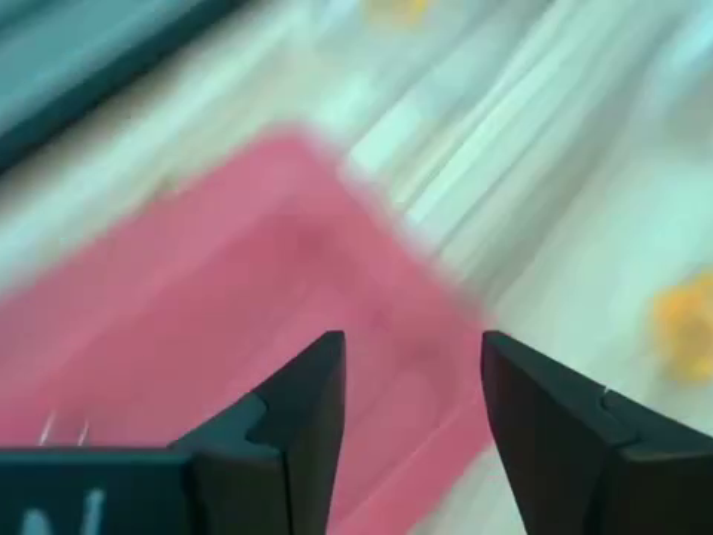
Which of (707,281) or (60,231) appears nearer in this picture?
(60,231)

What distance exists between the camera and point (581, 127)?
1.126 ft

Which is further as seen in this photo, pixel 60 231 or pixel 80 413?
pixel 60 231

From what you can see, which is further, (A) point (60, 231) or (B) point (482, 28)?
(B) point (482, 28)

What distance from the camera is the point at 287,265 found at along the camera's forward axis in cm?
28.2

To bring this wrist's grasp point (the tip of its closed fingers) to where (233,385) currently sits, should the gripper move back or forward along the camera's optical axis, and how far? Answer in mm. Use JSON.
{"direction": "forward", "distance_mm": 150}

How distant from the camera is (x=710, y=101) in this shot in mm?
368

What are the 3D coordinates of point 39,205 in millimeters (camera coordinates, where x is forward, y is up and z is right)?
(274, 35, -178)

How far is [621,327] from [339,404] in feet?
0.884

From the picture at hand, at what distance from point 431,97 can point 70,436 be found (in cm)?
29.5

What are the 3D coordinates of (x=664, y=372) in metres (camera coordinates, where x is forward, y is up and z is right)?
(0.294, -0.066, 0.194)

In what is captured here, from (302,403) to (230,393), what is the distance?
0.660 ft

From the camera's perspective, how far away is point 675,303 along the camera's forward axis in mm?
309

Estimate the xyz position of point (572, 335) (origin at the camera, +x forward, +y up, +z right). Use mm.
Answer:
(293, -42, 134)

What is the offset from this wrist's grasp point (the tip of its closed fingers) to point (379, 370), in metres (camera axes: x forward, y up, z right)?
(0.162, -0.038, -0.001)

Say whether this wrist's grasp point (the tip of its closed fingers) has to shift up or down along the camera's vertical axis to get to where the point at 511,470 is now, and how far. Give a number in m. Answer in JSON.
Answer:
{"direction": "down", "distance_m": 0.018}

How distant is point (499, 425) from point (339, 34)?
316 millimetres

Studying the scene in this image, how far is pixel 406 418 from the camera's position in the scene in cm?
26.5

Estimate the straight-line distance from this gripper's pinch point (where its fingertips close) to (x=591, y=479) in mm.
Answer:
51

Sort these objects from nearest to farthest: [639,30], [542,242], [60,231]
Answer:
1. [60,231]
2. [542,242]
3. [639,30]

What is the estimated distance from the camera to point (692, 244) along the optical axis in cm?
32.5

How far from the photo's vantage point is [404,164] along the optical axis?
31.4cm

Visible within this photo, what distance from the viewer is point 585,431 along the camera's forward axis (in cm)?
6.3

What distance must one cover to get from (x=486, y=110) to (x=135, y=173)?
233mm

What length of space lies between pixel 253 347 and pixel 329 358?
0.187m

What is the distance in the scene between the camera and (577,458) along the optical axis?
6.5 centimetres

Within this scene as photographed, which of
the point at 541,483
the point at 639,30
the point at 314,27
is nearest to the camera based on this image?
the point at 541,483
